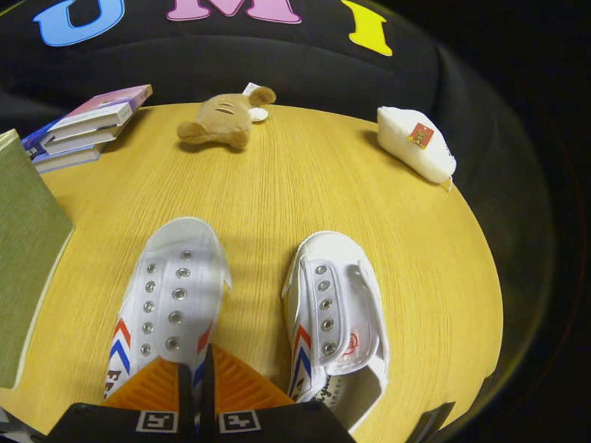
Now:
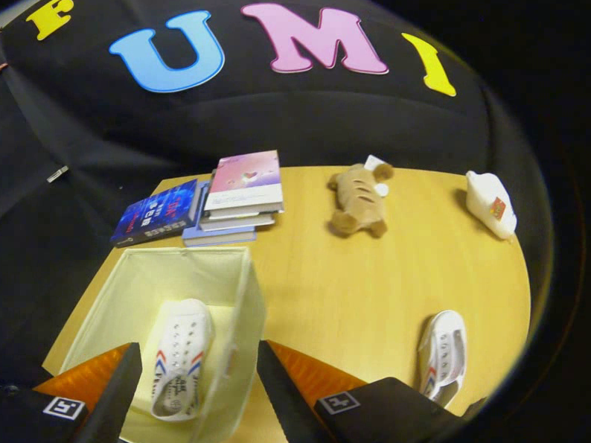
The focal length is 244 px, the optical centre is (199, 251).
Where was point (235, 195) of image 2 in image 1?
[80, 116]
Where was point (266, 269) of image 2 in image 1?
[92, 184]
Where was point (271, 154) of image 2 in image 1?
[142, 87]
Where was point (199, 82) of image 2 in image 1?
[94, 34]
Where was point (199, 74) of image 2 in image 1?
[96, 28]
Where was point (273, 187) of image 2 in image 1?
[119, 105]
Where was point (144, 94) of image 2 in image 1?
[47, 50]
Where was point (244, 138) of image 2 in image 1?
[128, 80]
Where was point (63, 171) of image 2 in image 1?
out of view
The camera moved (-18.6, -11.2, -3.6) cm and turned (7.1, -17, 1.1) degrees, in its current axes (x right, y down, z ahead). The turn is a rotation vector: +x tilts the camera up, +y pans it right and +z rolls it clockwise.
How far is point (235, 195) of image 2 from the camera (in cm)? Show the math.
Match in image 1: (80, 116)
Lens distortion: too large to triangulate
Estimated depth ≈ 48.1 cm
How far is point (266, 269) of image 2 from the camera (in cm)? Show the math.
Match in image 1: (92, 184)
Lens distortion: too large to triangulate
Estimated depth ≈ 44.7 cm
